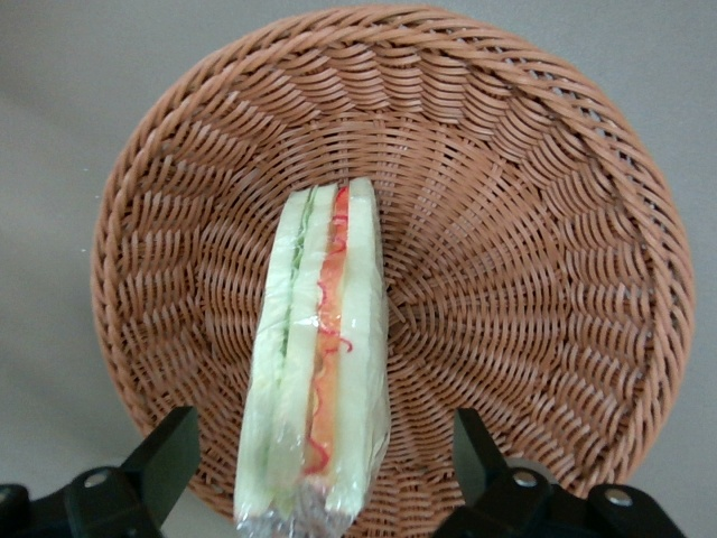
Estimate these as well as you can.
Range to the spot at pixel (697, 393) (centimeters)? 25.7cm
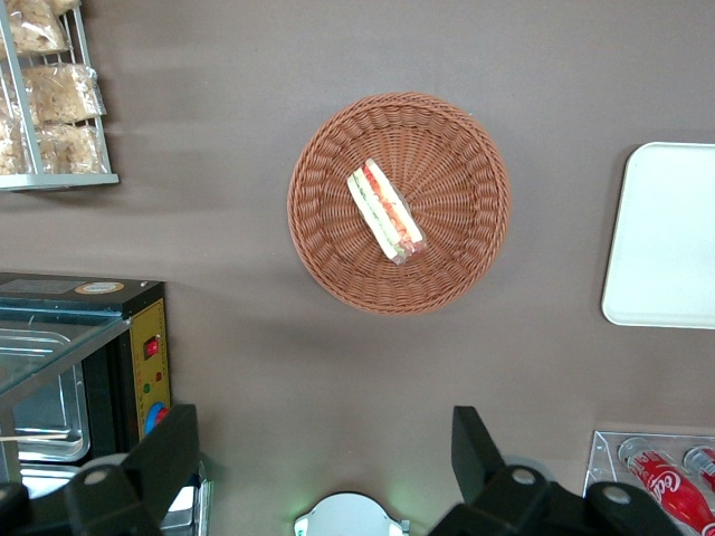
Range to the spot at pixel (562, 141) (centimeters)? 60.1cm
